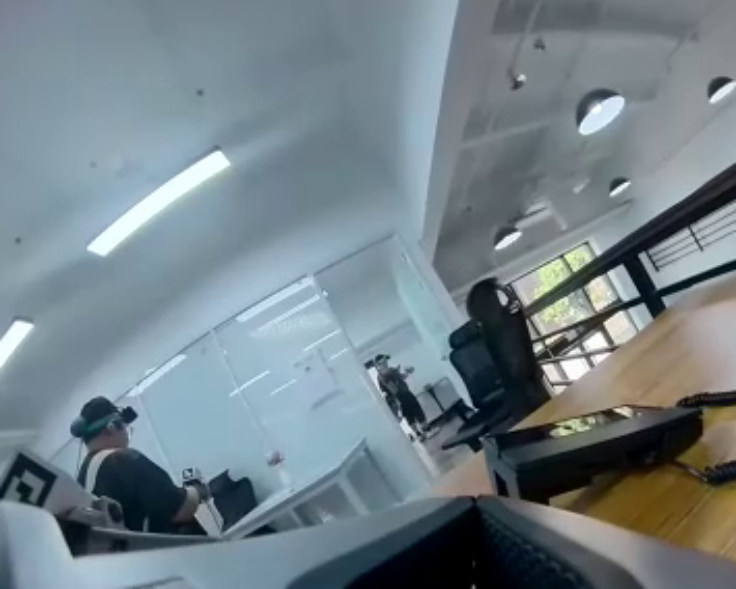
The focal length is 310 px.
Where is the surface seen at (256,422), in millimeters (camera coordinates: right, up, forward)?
(-1104, -1149, 2917)

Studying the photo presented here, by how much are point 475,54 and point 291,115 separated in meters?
1.908

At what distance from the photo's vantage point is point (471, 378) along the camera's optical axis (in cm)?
246.1

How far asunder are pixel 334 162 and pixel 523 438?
11.681ft

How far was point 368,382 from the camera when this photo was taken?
9.545 ft

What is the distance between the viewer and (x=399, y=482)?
2566mm

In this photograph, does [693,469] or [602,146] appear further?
[602,146]

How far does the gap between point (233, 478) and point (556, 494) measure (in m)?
3.348

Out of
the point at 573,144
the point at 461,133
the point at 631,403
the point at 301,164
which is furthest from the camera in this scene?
the point at 573,144

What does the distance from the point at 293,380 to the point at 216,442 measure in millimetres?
989

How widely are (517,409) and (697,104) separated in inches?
241.22

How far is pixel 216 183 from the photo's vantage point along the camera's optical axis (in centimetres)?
307.4

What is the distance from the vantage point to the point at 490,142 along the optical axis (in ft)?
13.241

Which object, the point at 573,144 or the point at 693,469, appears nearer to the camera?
the point at 693,469

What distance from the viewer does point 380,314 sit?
3.579 metres

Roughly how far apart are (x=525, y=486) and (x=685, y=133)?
6953mm

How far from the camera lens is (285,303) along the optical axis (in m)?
3.236

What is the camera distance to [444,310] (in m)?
3.011

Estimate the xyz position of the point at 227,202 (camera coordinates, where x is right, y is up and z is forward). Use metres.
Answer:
(-1.433, 0.924, 3.260)

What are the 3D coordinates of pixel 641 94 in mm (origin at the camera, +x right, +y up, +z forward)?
(4035, 3562, 3485)

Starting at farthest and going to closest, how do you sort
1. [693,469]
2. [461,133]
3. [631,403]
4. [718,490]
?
[461,133] > [631,403] > [693,469] > [718,490]

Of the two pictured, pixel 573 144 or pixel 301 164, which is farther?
pixel 573 144

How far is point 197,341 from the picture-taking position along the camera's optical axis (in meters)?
3.219
